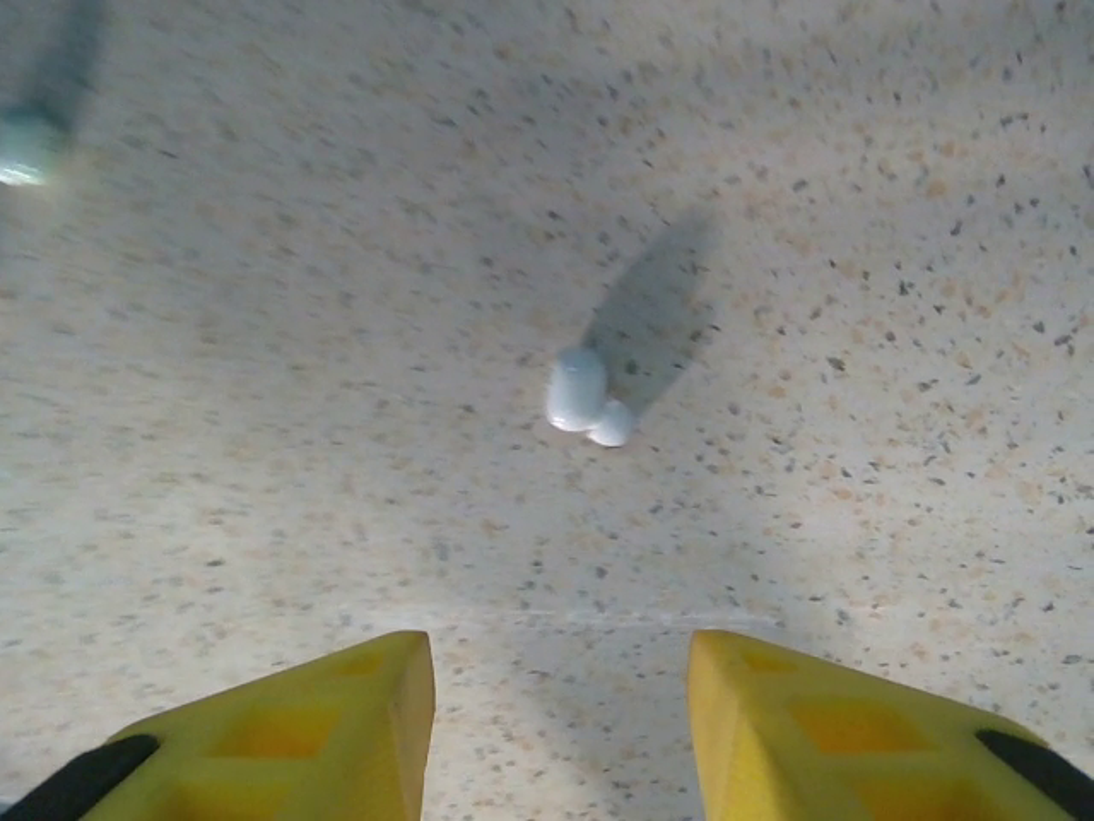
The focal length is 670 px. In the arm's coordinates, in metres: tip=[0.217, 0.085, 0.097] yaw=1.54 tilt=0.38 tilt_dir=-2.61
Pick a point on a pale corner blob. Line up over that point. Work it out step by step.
Pale corner blob: at (26, 146)
Going straight down, the gripper lands at: (627, 498)
Error right in the image: about -0.174 m
Error up in the image: about 0.101 m
Image right, in the arm's axes = (cos(yaw), sin(yaw)) = (cos(1.54), sin(1.54)) = (0.031, 1.000)
Image up, in the arm's axes = (-sin(yaw), cos(yaw)) = (-1.000, 0.031)
Move = error right * image right + error up * image up = -0.174 * (0.031, 1.000) + 0.101 * (-1.000, 0.031) = (-0.106, -0.171) m
Goal = tip + move = (0.217, 0.085) + (-0.106, -0.171) = (0.111, -0.086) m
Length of the move = sqrt((-0.106)^2 + (-0.171)^2) = 0.201 m
Lined up already (within 0.02 m)? 0.201 >= 0.02, so no
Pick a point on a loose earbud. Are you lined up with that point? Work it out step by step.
Loose earbud: at (582, 395)
Going straight down, the gripper lands at: (627, 498)
Error right in the image: about -0.011 m
Error up in the image: about 0.029 m
Image right, in the arm's axes = (cos(yaw), sin(yaw)) = (cos(1.54), sin(1.54)) = (0.031, 1.000)
Image up, in the arm's axes = (-sin(yaw), cos(yaw)) = (-1.000, 0.031)
Move = error right * image right + error up * image up = -0.011 * (0.031, 1.000) + 0.029 * (-1.000, 0.031) = (-0.029, -0.010) m
Goal = tip + move = (0.217, 0.085) + (-0.029, -0.010) = (0.188, 0.075) m
Length of the move = sqrt((-0.029)^2 + (-0.010)^2) = 0.031 m
Lined up (within 0.02 m)? 0.031 >= 0.02, so no
